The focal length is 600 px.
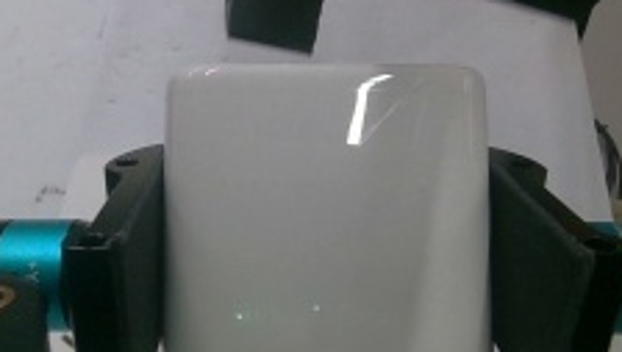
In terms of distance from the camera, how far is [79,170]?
0.27m

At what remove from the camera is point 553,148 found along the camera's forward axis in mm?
268

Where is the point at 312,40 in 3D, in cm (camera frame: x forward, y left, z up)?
(15.7, 0.0, 3.5)

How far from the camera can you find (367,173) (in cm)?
8.0

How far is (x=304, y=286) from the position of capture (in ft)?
0.26

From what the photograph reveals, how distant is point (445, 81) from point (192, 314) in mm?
45

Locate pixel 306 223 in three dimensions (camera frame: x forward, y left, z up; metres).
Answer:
(0.078, 0.001, -0.006)

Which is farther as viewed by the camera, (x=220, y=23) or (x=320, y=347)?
(x=220, y=23)

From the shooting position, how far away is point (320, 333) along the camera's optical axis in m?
0.08

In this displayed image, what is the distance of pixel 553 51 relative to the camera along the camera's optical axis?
0.962 feet

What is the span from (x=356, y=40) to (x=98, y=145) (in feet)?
0.44

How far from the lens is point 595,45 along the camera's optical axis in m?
1.21

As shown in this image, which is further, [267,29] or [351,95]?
[267,29]

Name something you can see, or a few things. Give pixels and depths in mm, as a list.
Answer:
- white cube-shaped charger (323, 256): 78 mm

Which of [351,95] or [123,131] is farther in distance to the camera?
[123,131]

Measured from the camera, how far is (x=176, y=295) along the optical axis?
79 mm

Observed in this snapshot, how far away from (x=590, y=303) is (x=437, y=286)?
19mm

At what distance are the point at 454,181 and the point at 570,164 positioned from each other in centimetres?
20.5
